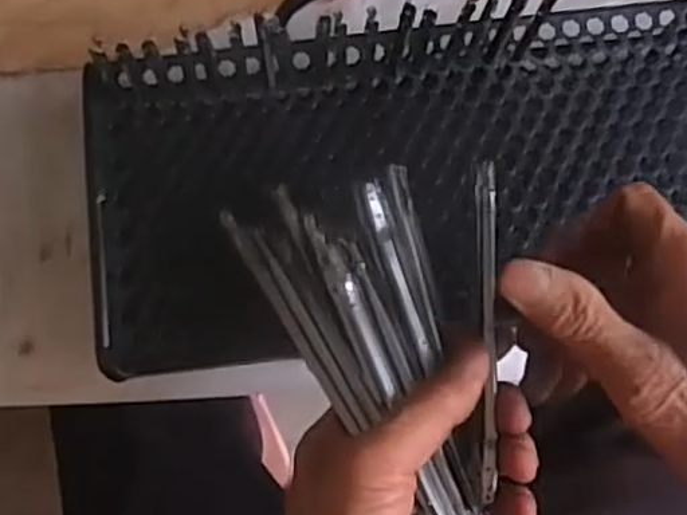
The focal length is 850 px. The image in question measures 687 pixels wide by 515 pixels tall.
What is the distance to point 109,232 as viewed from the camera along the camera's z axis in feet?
1.282

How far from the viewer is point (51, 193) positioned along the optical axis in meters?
0.485

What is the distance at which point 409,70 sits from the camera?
40.5cm

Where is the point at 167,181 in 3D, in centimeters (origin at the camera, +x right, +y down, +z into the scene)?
(-8.1, -3.5, 39.4)

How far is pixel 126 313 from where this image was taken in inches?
15.20

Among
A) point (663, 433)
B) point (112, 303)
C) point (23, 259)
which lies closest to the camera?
point (663, 433)

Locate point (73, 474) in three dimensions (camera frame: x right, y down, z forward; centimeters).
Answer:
(-16.9, 13.5, 53.8)

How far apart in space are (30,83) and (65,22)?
0.042m

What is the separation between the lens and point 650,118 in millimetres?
496

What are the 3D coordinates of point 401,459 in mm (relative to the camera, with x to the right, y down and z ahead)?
(20, 69, 291)

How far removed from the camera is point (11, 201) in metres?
0.483

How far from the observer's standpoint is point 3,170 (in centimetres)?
48.8

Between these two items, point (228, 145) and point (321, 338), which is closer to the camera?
point (321, 338)

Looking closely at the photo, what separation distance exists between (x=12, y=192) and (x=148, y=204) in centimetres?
13.4

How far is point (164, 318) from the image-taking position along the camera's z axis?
38.8cm

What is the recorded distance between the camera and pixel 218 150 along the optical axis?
39.8 cm

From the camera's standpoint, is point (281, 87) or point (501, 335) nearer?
point (501, 335)

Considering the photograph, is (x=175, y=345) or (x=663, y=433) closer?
(x=663, y=433)

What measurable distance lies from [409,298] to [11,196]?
26.7 centimetres

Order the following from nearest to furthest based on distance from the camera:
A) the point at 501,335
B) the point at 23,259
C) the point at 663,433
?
the point at 663,433 → the point at 501,335 → the point at 23,259

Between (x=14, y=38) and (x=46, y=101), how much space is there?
0.144 feet

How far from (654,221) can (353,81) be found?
166 mm

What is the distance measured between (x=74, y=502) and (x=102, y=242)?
0.220m
